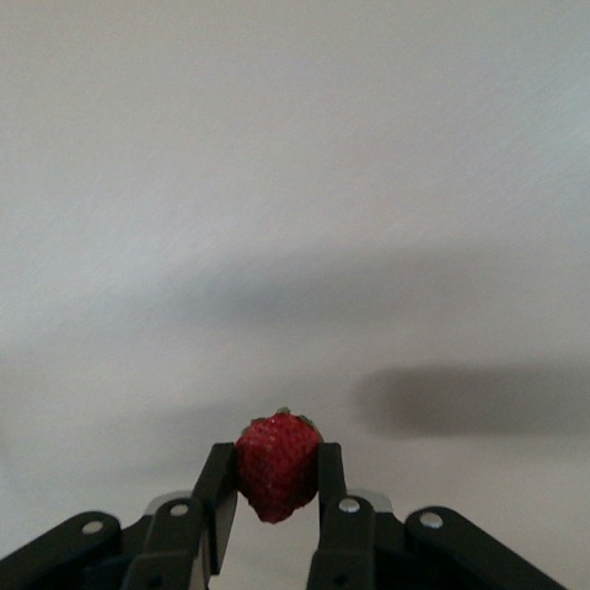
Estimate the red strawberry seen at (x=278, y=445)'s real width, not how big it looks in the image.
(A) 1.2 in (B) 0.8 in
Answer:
A
